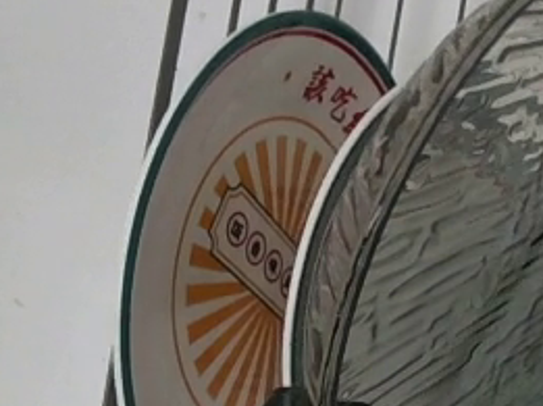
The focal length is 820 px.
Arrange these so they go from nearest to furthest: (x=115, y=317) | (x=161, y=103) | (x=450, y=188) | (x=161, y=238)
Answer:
(x=450, y=188) → (x=115, y=317) → (x=161, y=238) → (x=161, y=103)

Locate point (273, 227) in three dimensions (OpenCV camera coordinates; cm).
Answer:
(0.1, 1.0, 31.2)

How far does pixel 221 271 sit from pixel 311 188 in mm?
61

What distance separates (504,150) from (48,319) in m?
0.36

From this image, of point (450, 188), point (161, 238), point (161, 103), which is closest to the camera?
point (450, 188)

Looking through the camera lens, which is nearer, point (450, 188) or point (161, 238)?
point (450, 188)

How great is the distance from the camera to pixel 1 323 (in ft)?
1.57

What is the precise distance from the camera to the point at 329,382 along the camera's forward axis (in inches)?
5.26

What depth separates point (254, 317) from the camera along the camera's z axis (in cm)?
30.7

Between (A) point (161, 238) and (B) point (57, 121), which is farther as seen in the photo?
(B) point (57, 121)

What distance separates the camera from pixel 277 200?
1.028 feet

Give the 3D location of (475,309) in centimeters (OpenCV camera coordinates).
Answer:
(4.6, 2.4, 17.9)

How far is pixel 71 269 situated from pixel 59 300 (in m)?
0.02

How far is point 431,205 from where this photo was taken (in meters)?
0.16

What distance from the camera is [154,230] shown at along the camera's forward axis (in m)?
0.24

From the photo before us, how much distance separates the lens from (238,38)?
258mm

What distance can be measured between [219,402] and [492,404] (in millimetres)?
125

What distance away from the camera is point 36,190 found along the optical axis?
1.594ft

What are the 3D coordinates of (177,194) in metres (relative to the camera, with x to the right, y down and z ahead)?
(-0.028, -0.002, 0.260)

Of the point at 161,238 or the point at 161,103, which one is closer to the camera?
the point at 161,238

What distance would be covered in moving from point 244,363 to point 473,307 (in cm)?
14.1

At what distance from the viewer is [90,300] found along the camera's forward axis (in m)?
0.46

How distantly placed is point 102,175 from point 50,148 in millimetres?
38
